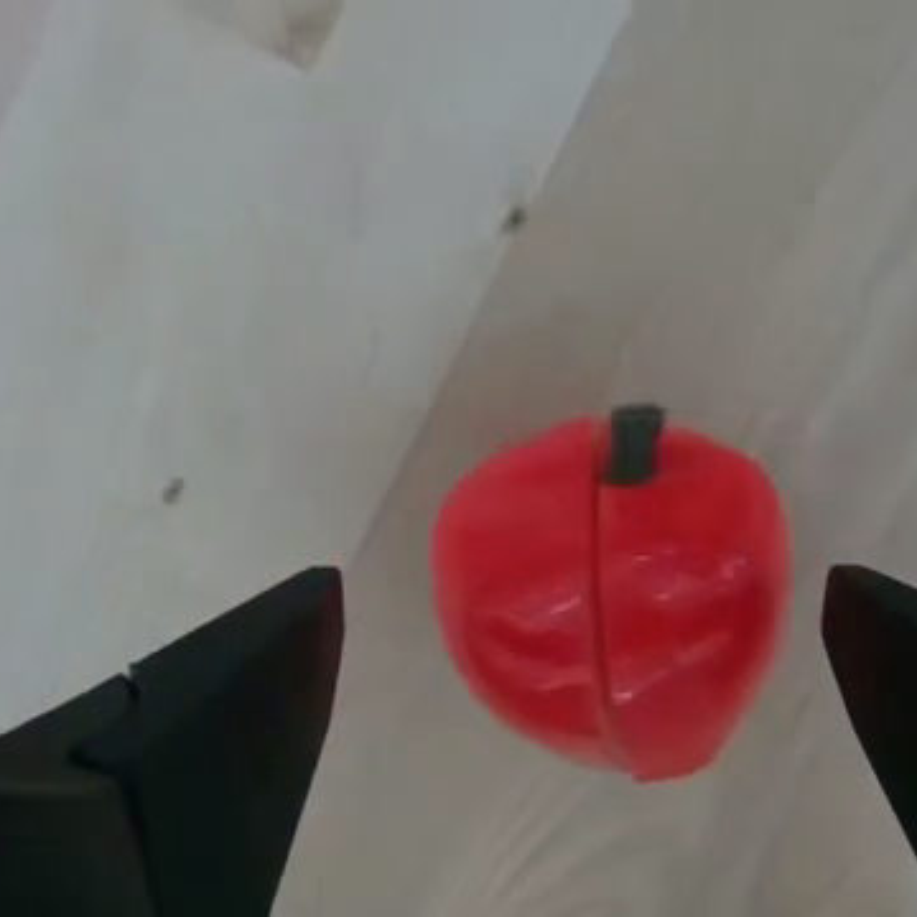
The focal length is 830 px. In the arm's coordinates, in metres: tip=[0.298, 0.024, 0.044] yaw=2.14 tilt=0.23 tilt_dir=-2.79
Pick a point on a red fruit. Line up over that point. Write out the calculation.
Red fruit: pixel (607, 551)
Spot straight below the gripper: (587, 598)
Offset right in the image ≈ 0.003 m
Offset up in the image ≈ 0.006 m
Image right, in the arm's axes = (cos(yaw), sin(yaw)) = (cos(2.14), sin(2.14)) = (-0.539, 0.842)
Image up, in the arm's axes = (-sin(yaw), cos(yaw)) = (-0.842, -0.539)
Move = offset right × image right + offset up × image up = 0.003 × (-0.539, 0.842) + 0.006 × (-0.842, -0.539) = (-0.007, -0.001) m
Target = tip + move = (0.298, 0.024) + (-0.007, -0.001) = (0.291, 0.023) m
Distance to move = √((-0.007)² + (-0.001)²) = 0.007 m
Lined up already (within 0.02 m)? 0.007 < 0.02, so yes
